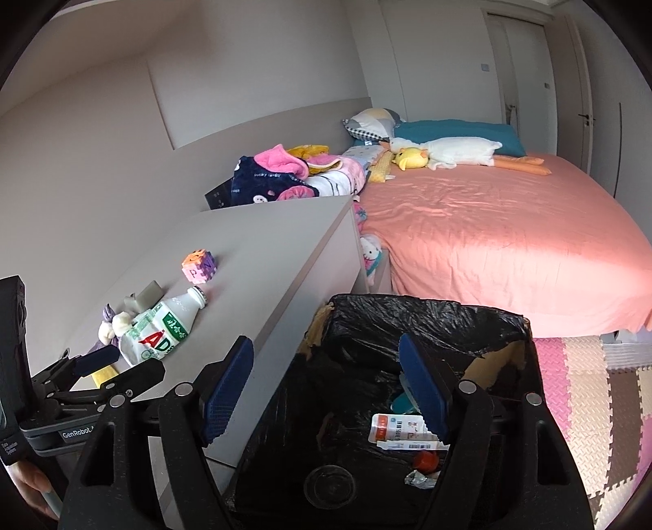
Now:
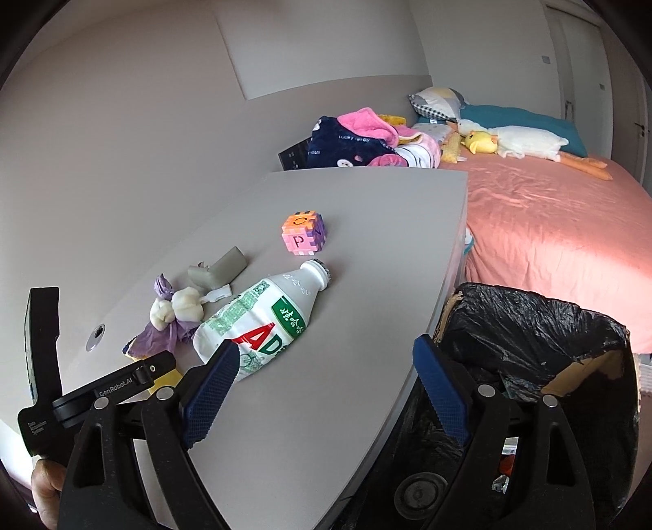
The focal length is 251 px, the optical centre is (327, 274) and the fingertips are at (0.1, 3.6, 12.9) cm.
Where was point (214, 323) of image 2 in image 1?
[131, 332]
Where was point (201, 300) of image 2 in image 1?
[132, 321]
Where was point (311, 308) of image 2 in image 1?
[192, 320]
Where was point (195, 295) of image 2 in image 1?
[127, 317]
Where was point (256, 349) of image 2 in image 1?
[153, 347]
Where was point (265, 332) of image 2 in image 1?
[158, 336]
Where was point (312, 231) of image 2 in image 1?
[200, 265]
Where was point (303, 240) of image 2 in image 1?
[196, 272]
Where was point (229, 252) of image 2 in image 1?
[149, 285]
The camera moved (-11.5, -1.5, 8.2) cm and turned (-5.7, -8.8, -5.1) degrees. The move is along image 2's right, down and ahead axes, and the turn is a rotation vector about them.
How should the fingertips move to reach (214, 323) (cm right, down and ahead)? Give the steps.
Same point in image 1: (131, 332)
Lens distortion: too large to triangulate
Depth by eye ≈ 19.5 cm
Right of the camera ≈ -9.6 cm
Down from the camera ≈ 4.2 cm
Offset = (right, down, depth) - fingertips = (-9.6, 4.2, 19.5) - (0.1, 3.6, 12.9) = (-9.7, 0.6, 6.6) cm
Between the fingers? no
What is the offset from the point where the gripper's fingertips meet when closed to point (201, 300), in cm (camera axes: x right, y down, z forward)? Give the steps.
Same point in image 1: (132, 321)
Lens distortion: too large to triangulate
Depth by eye ≈ 27.2 cm
Right of the camera ≈ -15.1 cm
Down from the camera ≈ 3.1 cm
Offset = (right, down, depth) - fingertips = (-15.1, 3.1, 27.2) - (0.1, 3.6, 12.9) = (-15.2, -0.5, 14.3) cm
Between the fingers? no
